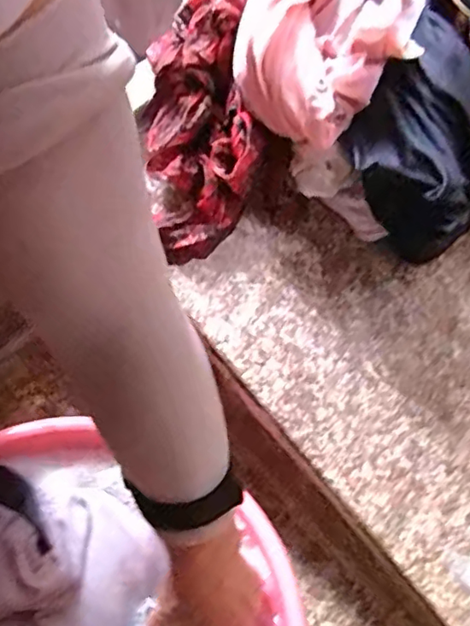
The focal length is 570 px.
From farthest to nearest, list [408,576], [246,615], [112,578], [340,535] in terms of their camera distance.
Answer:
[340,535] → [408,576] → [112,578] → [246,615]

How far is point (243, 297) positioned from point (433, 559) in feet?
0.913

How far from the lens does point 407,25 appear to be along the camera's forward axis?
1.639ft

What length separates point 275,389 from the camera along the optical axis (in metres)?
0.496

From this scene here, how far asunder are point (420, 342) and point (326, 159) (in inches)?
7.32

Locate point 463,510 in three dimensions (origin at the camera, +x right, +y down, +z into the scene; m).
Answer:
(0.198, 0.175, 0.510)

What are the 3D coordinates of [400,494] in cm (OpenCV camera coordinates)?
(14.1, 15.9, 49.6)

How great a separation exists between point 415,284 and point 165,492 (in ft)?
1.175

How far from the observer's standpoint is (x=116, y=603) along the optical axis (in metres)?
0.422

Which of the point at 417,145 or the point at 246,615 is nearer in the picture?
the point at 246,615

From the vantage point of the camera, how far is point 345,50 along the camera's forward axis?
46.7 centimetres

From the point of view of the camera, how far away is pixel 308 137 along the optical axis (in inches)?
18.94

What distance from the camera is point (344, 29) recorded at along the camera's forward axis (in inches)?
18.37

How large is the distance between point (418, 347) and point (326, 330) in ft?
0.289

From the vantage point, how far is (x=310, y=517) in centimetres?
56.5

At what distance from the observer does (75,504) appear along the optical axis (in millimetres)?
454

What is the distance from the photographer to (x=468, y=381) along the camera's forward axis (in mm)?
546

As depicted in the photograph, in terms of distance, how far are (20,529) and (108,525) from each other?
0.073 m

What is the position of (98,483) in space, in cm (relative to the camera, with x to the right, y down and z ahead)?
(-11.8, 14.8, 46.6)

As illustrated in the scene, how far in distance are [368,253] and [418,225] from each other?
8.1 centimetres

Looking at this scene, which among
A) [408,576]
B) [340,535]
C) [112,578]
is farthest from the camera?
[340,535]

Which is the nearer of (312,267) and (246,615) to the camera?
(246,615)
